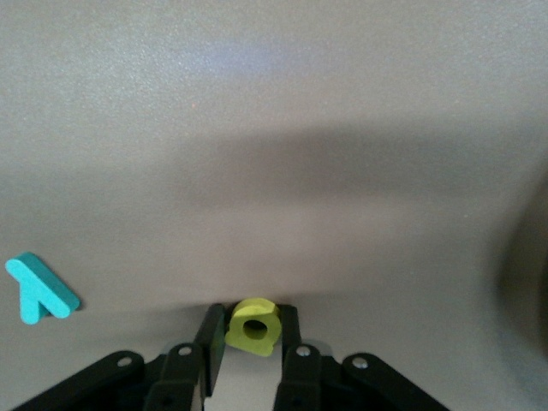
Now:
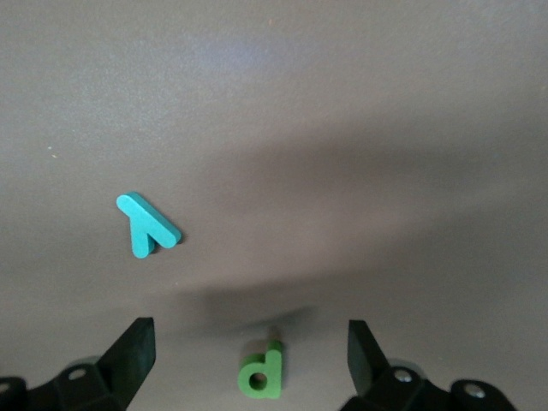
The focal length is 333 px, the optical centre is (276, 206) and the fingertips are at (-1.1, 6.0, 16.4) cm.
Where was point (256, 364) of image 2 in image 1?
out of view
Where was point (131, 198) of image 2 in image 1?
[23, 262]
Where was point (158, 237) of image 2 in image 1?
[51, 306]
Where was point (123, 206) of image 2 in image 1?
[13, 271]
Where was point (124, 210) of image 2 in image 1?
[14, 274]
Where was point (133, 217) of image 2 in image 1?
[23, 283]
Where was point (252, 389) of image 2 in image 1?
out of view
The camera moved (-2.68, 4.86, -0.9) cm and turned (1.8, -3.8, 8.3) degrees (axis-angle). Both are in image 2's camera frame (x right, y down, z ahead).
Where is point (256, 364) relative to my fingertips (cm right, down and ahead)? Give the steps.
Match in image 1: out of view, so can't triangulate
Depth by eye ~ 17.9 cm
Right of the camera = (x - centre x) * depth / focal length = (256 - 276) * 17.9 / 333 = -1.1 cm
Down from the camera = (y - centre y) * depth / focal length = (364 - 206) * 17.9 / 333 = 8.5 cm
From the fingertips = (right, down, depth) - fingertips = (-1.1, 8.5, 17.9) - (-1.1, 6.0, 16.4) = (0.0, 2.5, 1.5) cm
If I closed now, would that point be between the fingertips? no
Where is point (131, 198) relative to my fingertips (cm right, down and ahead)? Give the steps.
Match in image 1: (23, 262)
Lens distortion: small
With the camera's turn undone = (23, 262) rotated by (-1.8, 3.8, -8.3) degrees = (65, 303)
Disparity in y = 303 - 198 = 105 px
Pixels from centre = 303 - 206 = 97 px
Depth = (focal length * move down - pixels from centre * move ahead) / disparity = (333 * 4.86 - 97 * (-0.9)) / 105 = (1618.38 - (-87.3)) / 105 = 1705.68 / 105 = 16.2 cm
Right of the camera = (x - centre x) * depth / focal length = (131 - 276) * 16.2 / 333 = -7.1 cm
Down from the camera = (y - centre y) * depth / focal length = (198 - 206) * 16.2 / 333 = -0.4 cm
From the fingertips = (right, down, depth) - fingertips = (-7.1, -0.4, 16.2) - (-1.1, 6.0, 16.4) = (-6.0, -6.4, -0.2) cm
If I closed now, would that point be between the fingertips? no
